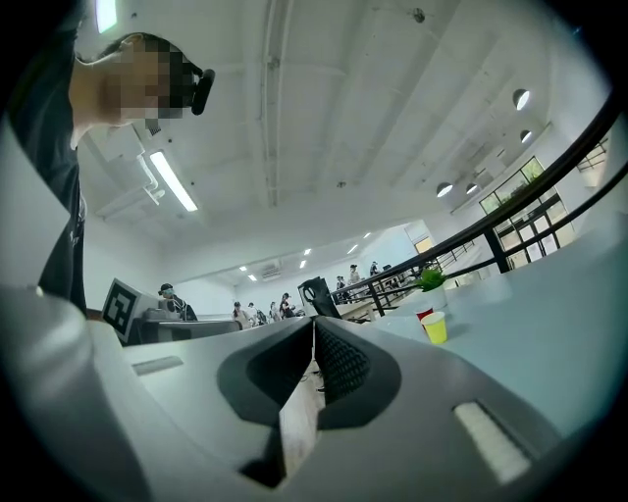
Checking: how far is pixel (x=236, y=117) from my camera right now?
approximately 1.55 metres

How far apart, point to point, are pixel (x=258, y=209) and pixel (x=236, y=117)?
approximately 2.15 metres

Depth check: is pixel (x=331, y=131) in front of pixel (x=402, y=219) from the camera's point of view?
yes

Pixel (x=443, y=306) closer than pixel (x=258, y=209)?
yes

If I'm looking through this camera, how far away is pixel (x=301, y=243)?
approximately 3.54 metres

